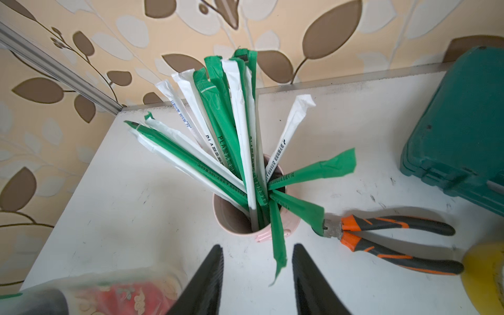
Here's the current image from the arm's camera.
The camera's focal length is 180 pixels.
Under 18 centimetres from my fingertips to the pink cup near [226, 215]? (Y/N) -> Y.
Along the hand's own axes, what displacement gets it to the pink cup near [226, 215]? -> Left 3.9 centimetres; down 7.5 centimetres; forward 10.4 centimetres.
